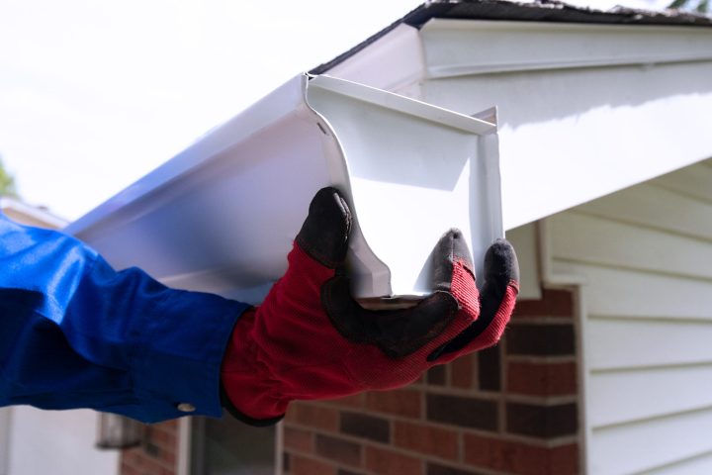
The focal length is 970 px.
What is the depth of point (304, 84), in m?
0.48
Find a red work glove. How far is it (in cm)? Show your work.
Pixel: (349, 333)
Edge pixels: (224, 360), (518, 274)
Apparent size = √((518 − 224)² + (360 − 274)²) = 306 px
Physical size ≈ 16.5 cm
Depth = focal length × physical size / apparent size = 970 × 16.5 / 306 = 52.3 cm
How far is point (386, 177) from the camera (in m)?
0.51
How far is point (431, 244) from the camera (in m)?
0.53
